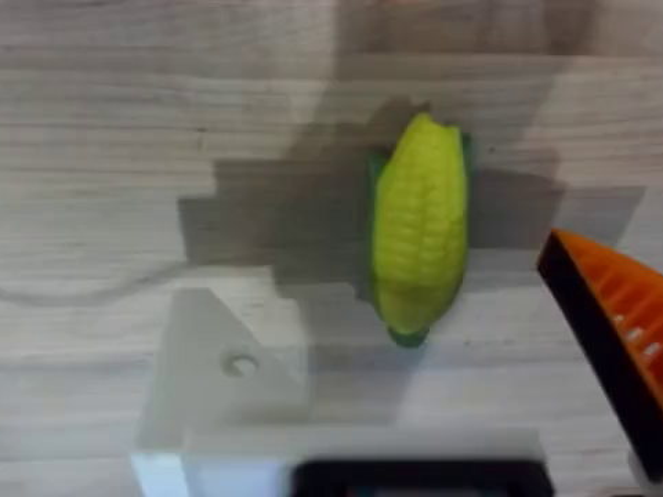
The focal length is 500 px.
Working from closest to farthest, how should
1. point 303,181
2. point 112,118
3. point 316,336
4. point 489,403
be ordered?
point 112,118 < point 303,181 < point 316,336 < point 489,403

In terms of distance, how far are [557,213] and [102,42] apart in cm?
16.7

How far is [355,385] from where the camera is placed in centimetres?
23.4

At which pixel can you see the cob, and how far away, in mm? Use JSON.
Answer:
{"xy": [419, 246], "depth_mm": 158}

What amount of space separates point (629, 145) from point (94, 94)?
0.180 m

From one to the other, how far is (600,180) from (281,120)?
0.388ft

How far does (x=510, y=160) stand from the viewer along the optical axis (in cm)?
18.1

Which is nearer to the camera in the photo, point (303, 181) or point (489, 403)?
point (303, 181)

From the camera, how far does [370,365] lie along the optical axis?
0.747 ft

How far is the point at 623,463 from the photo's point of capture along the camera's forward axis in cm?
29.2

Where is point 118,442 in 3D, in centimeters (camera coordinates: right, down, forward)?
(-10.3, 9.3, 23.6)

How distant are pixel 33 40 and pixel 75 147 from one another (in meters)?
0.032

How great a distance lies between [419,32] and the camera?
0.154 meters

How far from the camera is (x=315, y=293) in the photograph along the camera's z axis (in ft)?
0.662

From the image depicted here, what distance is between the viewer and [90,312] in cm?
19.3

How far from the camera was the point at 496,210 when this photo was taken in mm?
191

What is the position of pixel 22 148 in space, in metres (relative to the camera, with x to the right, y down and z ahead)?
(-0.098, -0.032, 0.156)

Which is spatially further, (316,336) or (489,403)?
(489,403)
